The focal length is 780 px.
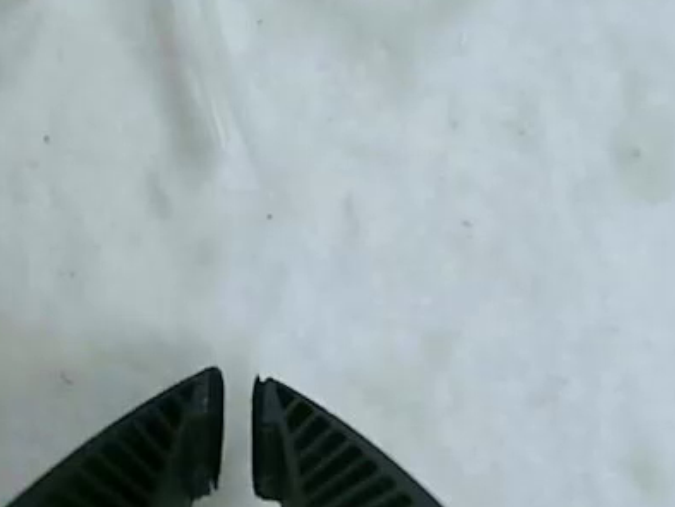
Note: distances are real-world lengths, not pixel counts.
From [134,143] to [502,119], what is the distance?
0.100 metres

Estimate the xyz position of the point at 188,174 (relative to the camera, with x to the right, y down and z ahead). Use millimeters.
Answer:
(-37, -20, 193)

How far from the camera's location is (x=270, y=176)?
0.650 feet

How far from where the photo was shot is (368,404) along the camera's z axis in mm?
195

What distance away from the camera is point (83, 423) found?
170 millimetres

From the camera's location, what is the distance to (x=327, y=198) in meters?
0.202

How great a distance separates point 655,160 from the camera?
231 millimetres

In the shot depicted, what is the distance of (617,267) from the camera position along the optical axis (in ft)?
0.728

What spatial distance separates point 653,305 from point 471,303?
5.2 cm

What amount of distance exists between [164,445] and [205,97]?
10.7 centimetres

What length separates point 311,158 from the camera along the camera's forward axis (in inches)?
8.00

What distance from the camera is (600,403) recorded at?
0.697 ft

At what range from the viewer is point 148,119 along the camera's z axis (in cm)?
19.4

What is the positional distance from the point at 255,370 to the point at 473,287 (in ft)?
0.204

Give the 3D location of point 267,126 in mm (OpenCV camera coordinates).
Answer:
(-18, -33, 202)

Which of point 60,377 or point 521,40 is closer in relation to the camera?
point 60,377

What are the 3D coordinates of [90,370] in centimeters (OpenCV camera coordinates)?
(-5.8, 2.7, 17.6)

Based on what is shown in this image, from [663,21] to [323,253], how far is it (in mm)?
123

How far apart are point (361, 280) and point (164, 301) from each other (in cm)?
5.1
